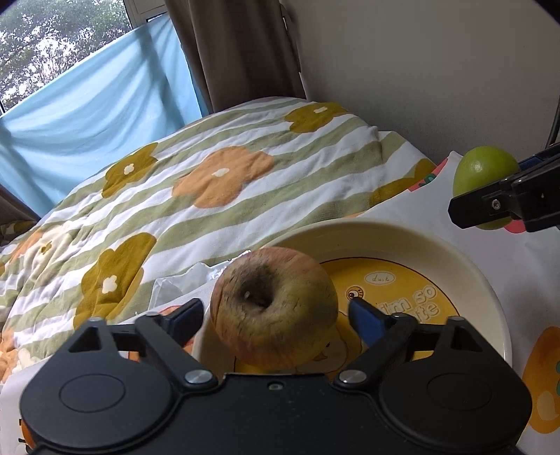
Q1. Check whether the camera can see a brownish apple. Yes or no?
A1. yes

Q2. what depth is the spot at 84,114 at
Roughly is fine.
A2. The camera is 967 millimeters from the spot at 84,114.

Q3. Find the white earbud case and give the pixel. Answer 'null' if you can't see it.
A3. null

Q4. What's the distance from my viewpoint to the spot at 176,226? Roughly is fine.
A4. Close to 587 millimeters.

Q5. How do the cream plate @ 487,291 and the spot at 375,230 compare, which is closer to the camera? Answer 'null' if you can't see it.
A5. Looks like the cream plate @ 487,291.

